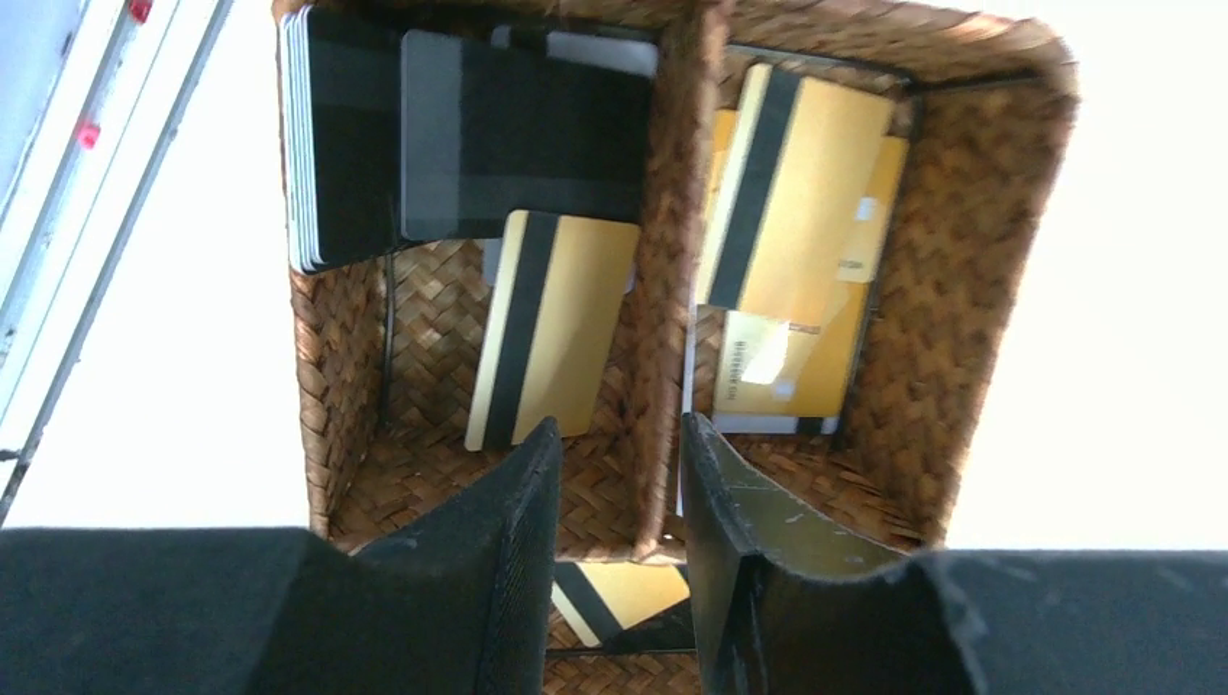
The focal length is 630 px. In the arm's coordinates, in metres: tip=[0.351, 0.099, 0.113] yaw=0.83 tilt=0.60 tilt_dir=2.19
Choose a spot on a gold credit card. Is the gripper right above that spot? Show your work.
Gold credit card: pixel (565, 257)
Spot straight below the gripper: (591, 336)
Gap right in the image ≈ -0.009 m
Gap up in the image ≈ 0.031 m
Image right, in the arm's axes = (cos(yaw), sin(yaw)) = (cos(0.83), sin(0.83)) = (0.675, 0.738)
Image up, in the arm's axes = (-sin(yaw), cos(yaw)) = (-0.738, 0.675)
Move = gap right · image right + gap up · image up = -0.009 · (0.675, 0.738) + 0.031 · (-0.738, 0.675) = (-0.029, 0.014) m
New position = tip + move = (0.351, 0.099) + (-0.029, 0.014) = (0.322, 0.113) m
Distance to move = √((-0.029)² + 0.014²) = 0.032 m
Lined up (within 0.02 m)? 0.032 ≥ 0.02, so no
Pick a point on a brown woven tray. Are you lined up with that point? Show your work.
Brown woven tray: pixel (991, 73)
Spot straight below the gripper: (591, 336)
Gap right in the image ≈ 0.113 m
Gap up in the image ≈ 0.087 m
Image right, in the arm's axes = (cos(yaw), sin(yaw)) = (cos(0.83), sin(0.83)) = (0.675, 0.738)
Image up, in the arm's axes = (-sin(yaw), cos(yaw)) = (-0.738, 0.675)
Move = gap right · image right + gap up · image up = 0.113 · (0.675, 0.738) + 0.087 · (-0.738, 0.675) = (0.012, 0.142) m
New position = tip + move = (0.351, 0.099) + (0.012, 0.142) = (0.363, 0.241) m
Distance to move = √(0.012² + 0.142²) = 0.143 m
Lined up (within 0.02 m)? 0.143 ≥ 0.02, so no
